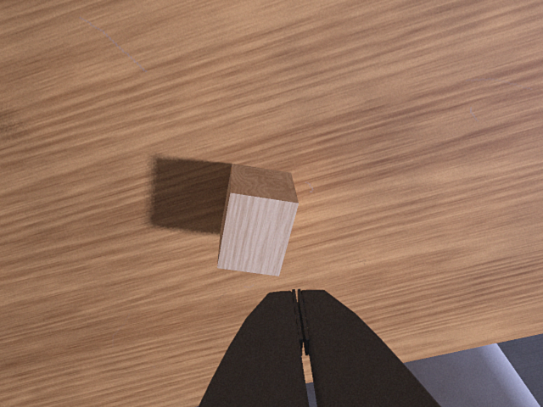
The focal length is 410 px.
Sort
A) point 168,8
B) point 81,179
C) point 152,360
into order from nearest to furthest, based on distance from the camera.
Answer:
1. point 168,8
2. point 81,179
3. point 152,360

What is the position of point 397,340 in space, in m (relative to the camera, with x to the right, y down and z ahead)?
(0.082, 0.090, 0.271)

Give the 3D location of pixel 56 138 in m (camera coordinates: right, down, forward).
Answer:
(-0.103, -0.031, 0.191)

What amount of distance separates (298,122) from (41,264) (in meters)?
0.164

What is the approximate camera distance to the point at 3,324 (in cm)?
24.5

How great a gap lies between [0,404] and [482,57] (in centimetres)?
36.7

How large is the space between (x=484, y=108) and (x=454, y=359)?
260 millimetres

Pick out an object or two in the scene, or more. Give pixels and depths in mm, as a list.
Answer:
- block [256,220]: 183 mm

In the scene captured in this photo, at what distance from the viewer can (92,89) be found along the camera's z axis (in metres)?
0.181

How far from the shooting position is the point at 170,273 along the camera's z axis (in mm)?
234

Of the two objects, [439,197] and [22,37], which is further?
[439,197]

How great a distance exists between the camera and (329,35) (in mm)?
177

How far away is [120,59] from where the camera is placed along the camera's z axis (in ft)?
0.577

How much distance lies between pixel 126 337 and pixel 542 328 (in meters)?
0.268

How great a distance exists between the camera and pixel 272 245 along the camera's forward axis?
0.190m

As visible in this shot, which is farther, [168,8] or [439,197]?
[439,197]

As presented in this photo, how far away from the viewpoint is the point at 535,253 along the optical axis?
0.796 ft

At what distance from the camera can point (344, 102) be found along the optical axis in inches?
7.56
